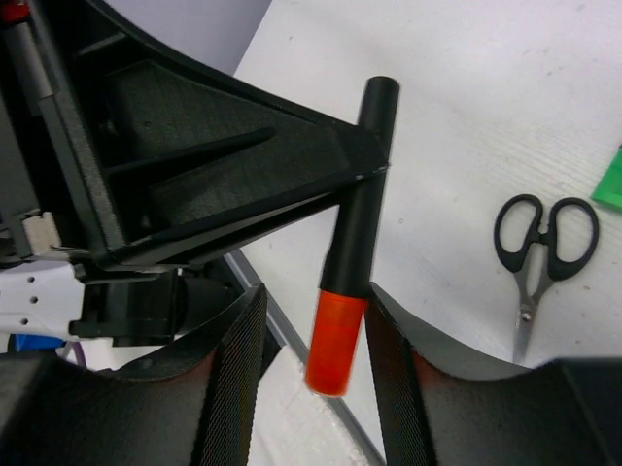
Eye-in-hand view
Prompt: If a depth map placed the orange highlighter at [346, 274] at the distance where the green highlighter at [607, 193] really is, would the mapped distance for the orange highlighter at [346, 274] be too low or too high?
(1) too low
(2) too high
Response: (2)

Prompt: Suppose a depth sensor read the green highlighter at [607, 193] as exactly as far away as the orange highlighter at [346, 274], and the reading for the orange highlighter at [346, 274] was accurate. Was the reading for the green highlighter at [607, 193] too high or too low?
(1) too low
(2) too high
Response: (1)

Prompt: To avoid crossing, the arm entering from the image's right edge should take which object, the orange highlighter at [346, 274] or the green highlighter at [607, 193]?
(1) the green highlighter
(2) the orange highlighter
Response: (1)

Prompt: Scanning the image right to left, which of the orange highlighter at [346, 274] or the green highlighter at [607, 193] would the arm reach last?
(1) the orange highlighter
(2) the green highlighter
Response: (1)

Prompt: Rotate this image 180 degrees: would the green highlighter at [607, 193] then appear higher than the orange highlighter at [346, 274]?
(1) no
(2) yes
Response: (1)

